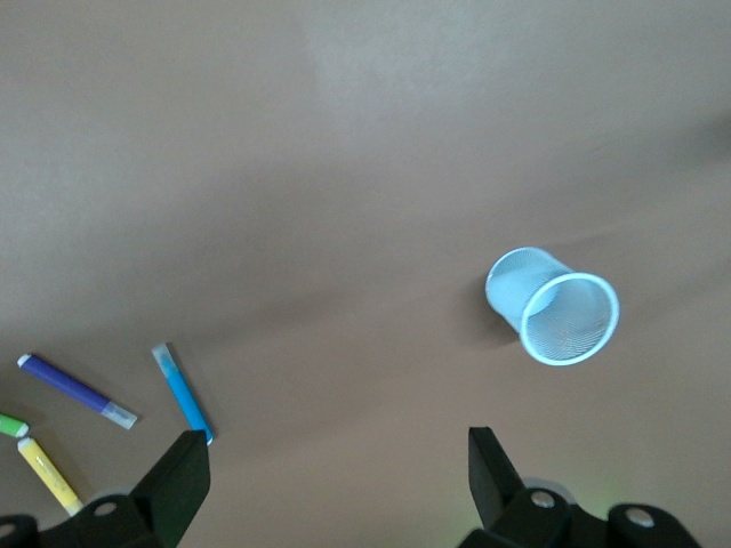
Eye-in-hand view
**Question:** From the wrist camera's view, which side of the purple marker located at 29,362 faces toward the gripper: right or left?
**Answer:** right

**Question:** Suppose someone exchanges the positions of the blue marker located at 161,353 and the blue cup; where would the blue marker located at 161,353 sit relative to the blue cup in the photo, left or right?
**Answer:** right

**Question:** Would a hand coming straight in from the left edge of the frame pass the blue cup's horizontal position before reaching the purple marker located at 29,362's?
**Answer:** no

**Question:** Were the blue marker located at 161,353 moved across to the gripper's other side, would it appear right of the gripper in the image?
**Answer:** yes

